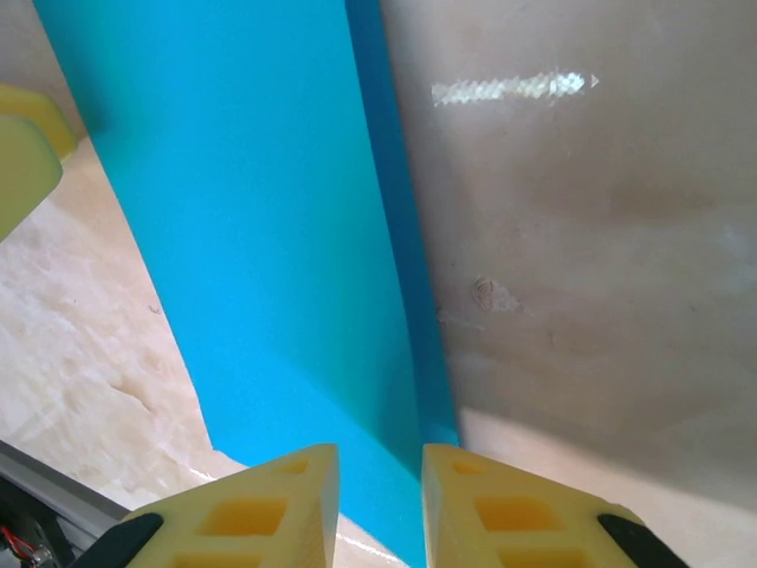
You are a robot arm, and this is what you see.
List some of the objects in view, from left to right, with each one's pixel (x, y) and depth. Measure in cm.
- yellow block: [36, 107], 11.4 cm
- blue folded paper: [252, 154], 10.5 cm

